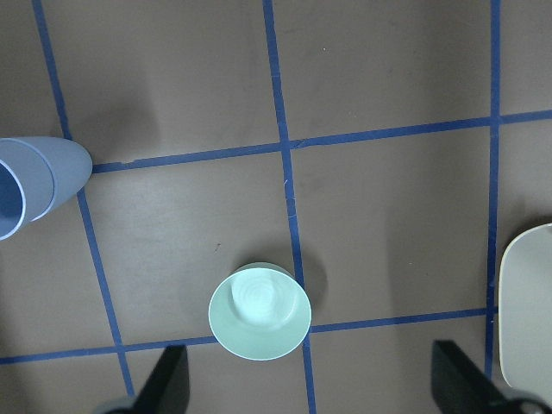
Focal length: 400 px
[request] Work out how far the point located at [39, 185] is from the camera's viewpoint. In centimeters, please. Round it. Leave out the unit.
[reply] 35
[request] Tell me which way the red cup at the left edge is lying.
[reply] The cup there is light blue, not red.
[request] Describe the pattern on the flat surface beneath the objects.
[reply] A grid of blue lines
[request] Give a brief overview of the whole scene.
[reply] A grey-brown surface marked with blue lines is seen from above. A light blue cup is at the left edge, a round pale green item sits near the lower middle, and a white object with a rounded outline is partly visible at the right. Two dark gripper tips show at the bottom of the view.
